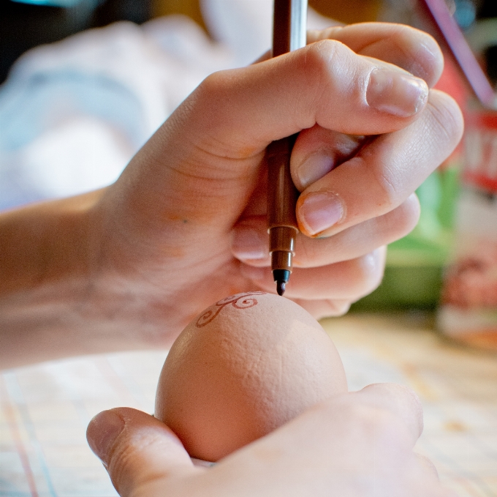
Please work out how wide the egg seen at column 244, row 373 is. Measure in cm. 4 cm
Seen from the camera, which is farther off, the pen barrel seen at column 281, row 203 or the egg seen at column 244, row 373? the pen barrel
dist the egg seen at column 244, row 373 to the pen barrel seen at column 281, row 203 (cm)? 5 cm
